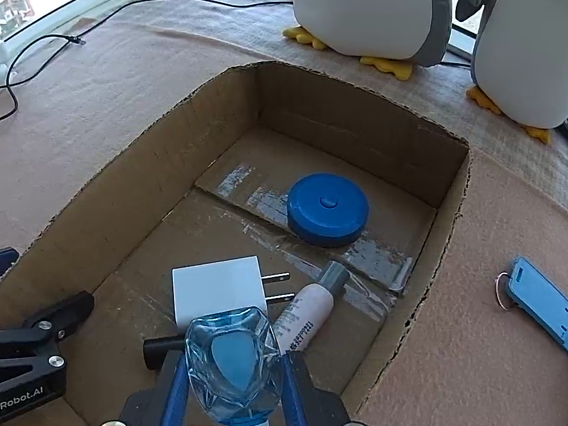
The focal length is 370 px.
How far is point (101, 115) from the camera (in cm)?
31.4
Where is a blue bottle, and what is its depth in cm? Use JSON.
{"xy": [235, 366], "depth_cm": 11.3}
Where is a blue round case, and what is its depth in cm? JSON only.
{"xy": [328, 209], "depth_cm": 20.8}
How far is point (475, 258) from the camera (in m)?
0.208
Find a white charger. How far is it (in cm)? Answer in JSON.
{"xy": [217, 291], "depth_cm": 18.4}
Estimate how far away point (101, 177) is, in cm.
18.8
